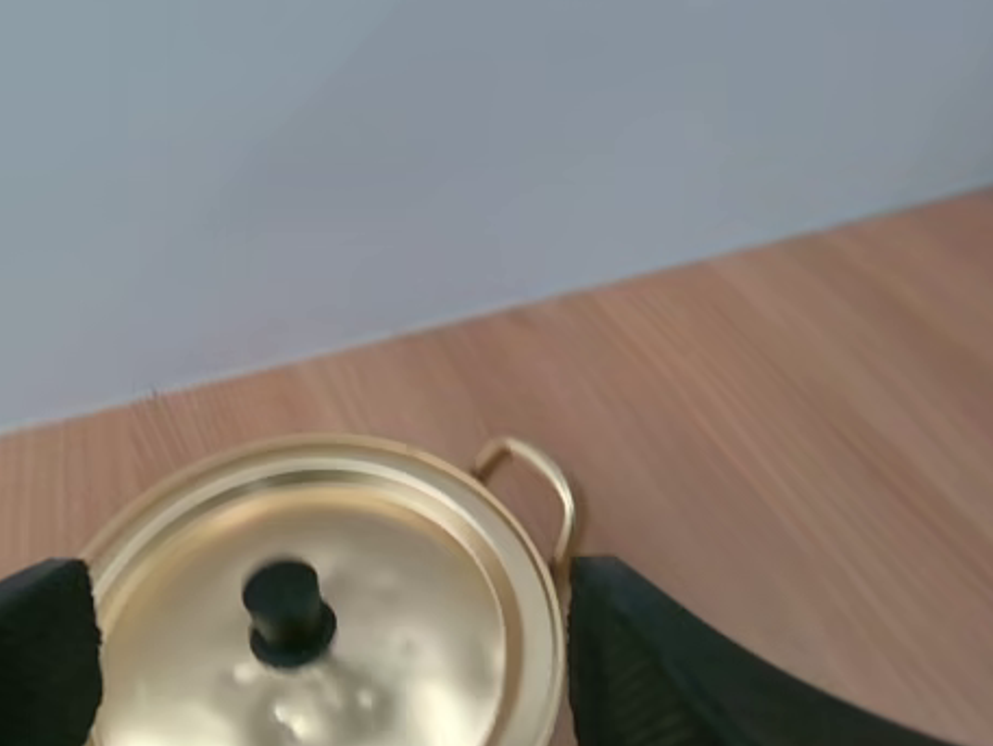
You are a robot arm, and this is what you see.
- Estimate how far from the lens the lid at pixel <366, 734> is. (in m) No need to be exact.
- 0.25 metres
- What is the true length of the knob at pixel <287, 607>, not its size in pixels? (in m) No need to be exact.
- 0.03 metres
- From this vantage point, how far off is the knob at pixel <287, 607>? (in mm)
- 248 millimetres
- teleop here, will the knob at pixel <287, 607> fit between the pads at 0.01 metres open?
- No
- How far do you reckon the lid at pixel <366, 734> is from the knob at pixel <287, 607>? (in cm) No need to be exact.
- 4 centimetres
